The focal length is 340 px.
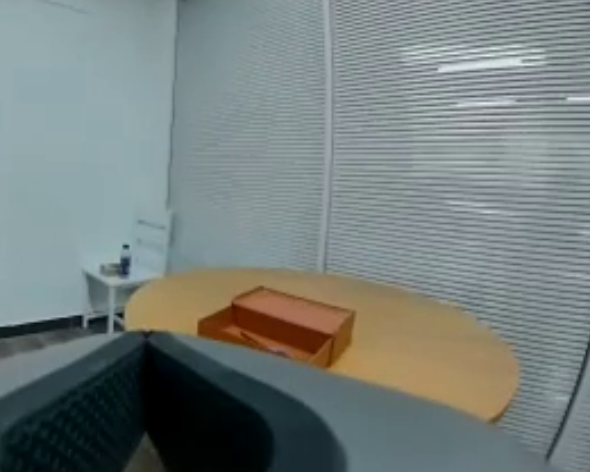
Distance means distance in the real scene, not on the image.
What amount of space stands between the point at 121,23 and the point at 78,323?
2211 mm

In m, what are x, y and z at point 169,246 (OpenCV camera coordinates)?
(-0.825, 0.087, 2.215)

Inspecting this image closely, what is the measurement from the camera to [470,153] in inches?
52.41

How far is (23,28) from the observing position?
134.3 centimetres

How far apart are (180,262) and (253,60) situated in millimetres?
1355

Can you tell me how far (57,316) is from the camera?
193.7 centimetres

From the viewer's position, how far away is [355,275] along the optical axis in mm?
1616

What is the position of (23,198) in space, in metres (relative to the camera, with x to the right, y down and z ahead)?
(-1.575, -0.171, 1.591)

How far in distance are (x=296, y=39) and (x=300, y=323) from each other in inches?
57.01

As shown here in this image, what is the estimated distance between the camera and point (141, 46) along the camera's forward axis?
2.072 m

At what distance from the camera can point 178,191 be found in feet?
7.113

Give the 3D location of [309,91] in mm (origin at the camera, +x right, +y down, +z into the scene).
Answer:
(101, -688, 1630)

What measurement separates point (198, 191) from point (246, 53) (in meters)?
0.890

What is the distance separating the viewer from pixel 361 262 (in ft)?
5.239

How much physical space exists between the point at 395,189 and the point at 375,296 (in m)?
0.470

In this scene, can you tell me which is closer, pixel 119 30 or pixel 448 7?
pixel 448 7

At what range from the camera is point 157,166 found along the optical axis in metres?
2.230

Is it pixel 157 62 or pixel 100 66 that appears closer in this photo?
pixel 100 66

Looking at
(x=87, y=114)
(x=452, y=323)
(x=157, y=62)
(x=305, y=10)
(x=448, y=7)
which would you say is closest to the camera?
(x=452, y=323)

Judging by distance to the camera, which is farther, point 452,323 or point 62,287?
point 62,287

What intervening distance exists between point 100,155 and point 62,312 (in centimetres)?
113.3

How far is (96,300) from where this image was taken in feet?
7.140

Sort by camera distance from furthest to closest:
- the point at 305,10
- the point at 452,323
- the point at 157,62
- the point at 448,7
1. the point at 157,62
2. the point at 305,10
3. the point at 448,7
4. the point at 452,323
